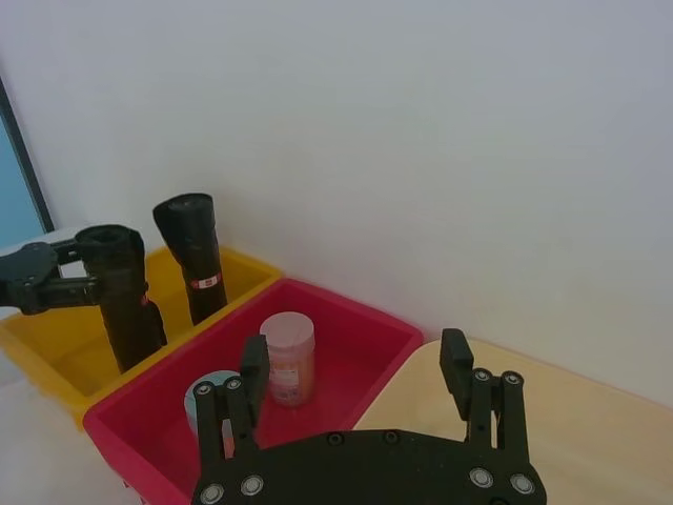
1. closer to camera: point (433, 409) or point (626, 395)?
point (626, 395)
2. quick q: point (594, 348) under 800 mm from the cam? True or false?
true
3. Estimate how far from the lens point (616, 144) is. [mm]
260 mm
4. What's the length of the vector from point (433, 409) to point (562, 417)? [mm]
108 mm
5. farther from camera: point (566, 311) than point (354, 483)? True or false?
true
